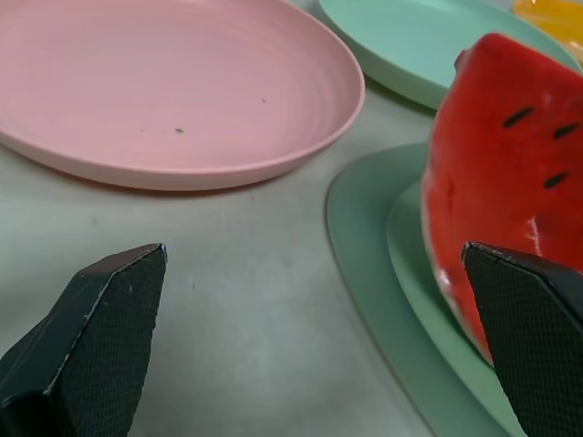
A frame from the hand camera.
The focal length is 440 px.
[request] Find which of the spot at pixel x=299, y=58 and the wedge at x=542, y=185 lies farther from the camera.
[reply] the spot at pixel x=299, y=58
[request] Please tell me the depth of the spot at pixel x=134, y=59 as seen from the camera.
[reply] 22.9 cm
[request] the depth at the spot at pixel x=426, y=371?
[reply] 14.3 cm
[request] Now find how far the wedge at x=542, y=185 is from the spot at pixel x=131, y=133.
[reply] 15.7 cm
